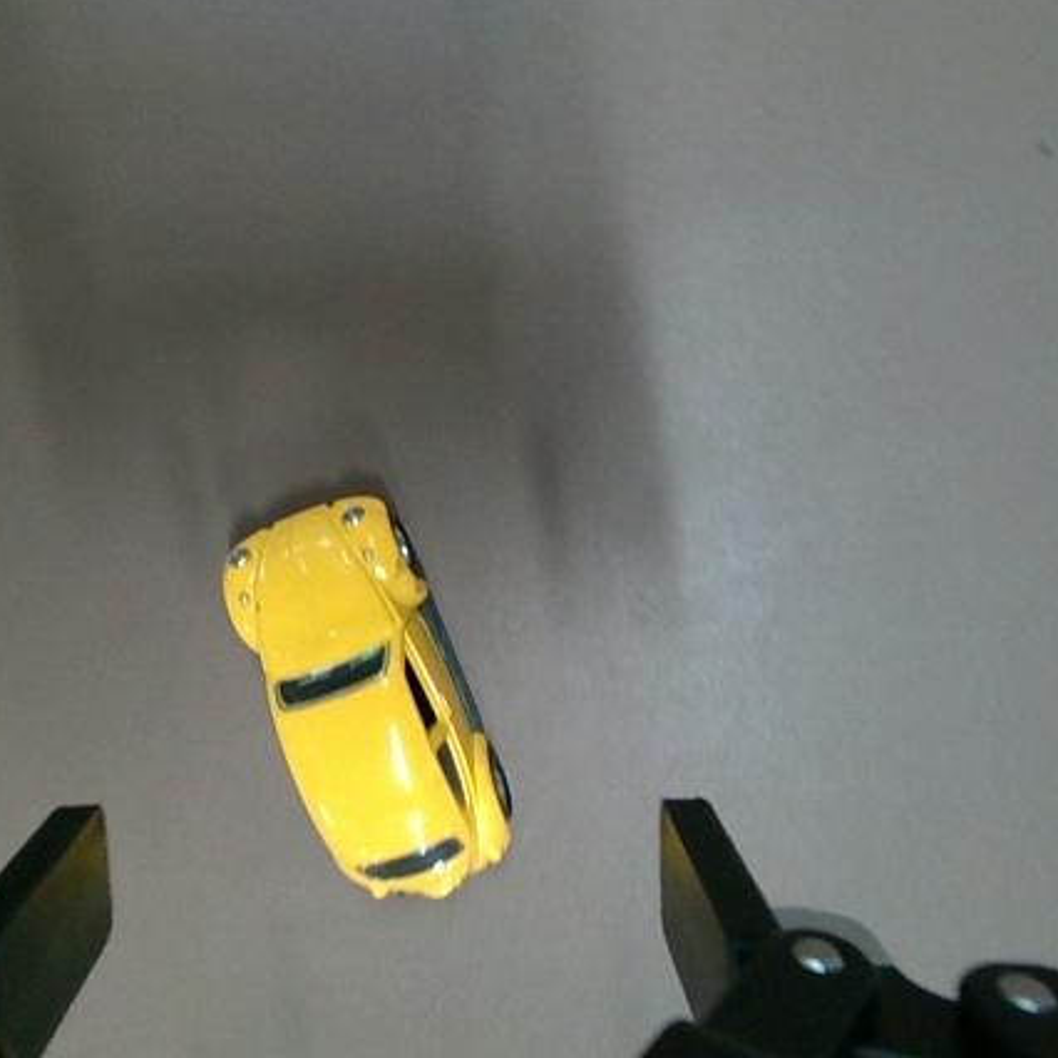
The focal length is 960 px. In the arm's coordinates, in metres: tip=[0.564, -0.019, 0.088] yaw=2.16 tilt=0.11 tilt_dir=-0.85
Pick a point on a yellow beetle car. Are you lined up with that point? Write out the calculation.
Yellow beetle car: pixel (398, 773)
Where the gripper would land: (432, 680)
Error right in the picture ~ -0.007 m
Error up in the picture ~ -0.018 m
Picture right, in the arm's axes = (cos(yaw), sin(yaw)) = (cos(2.16), sin(2.16)) = (-0.556, 0.831)
Picture up, in the arm's axes = (-sin(yaw), cos(yaw)) = (-0.831, -0.556)
Move = error right * picture right + error up * picture up = -0.007 * (-0.556, 0.831) + (-0.018) * (-0.831, -0.556) = (0.019, 0.004) m
Target = tip + move = (0.564, -0.019) + (0.019, 0.004) = (0.583, -0.015) m
Length of the move = sqrt(0.019**2 + 0.004**2) = 0.019 m
Lined up (within 0.02 m)? 0.019 < 0.02, so yes
